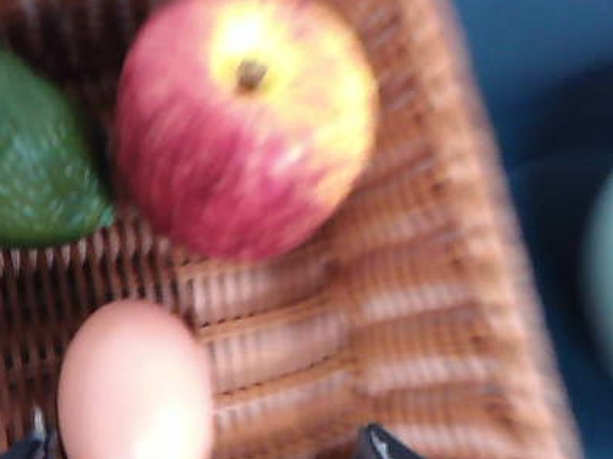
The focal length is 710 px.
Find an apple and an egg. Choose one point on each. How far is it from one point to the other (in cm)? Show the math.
Apple: pixel (246, 99), depth ≈ 17.4 cm
Egg: pixel (135, 403), depth ≈ 19.3 cm
Gap in the image plane ≈ 8.3 cm
Depth gap = 19.3 - 17.4 = 1.9 cm
Total distance = √(gap in the image plane² + depth gap²) = √(8.3² + 1.9²) = 8.5 cm
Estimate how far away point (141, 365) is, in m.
0.194
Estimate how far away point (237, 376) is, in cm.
23.6
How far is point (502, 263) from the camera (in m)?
0.196
